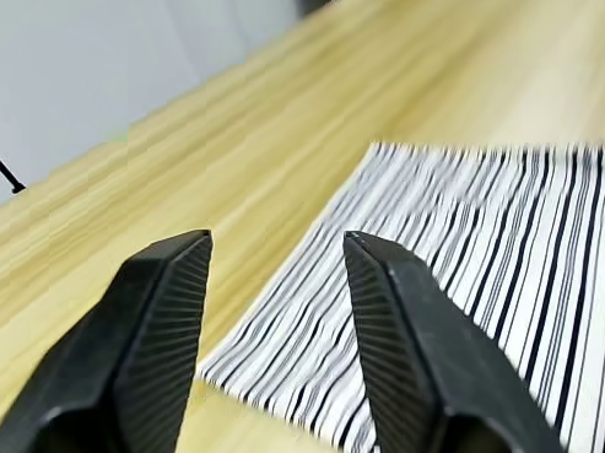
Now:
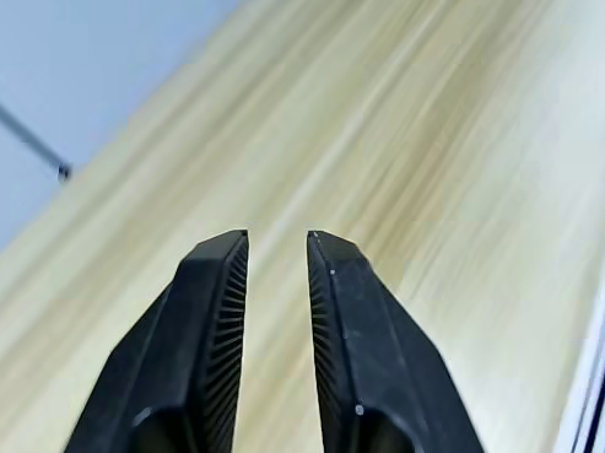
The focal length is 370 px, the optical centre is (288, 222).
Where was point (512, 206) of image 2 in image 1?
hidden
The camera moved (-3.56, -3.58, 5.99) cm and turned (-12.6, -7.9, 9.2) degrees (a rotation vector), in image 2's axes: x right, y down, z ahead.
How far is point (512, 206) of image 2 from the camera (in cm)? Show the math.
Same point in image 1: hidden, so can't triangulate
Depth ≈ 25.0 cm
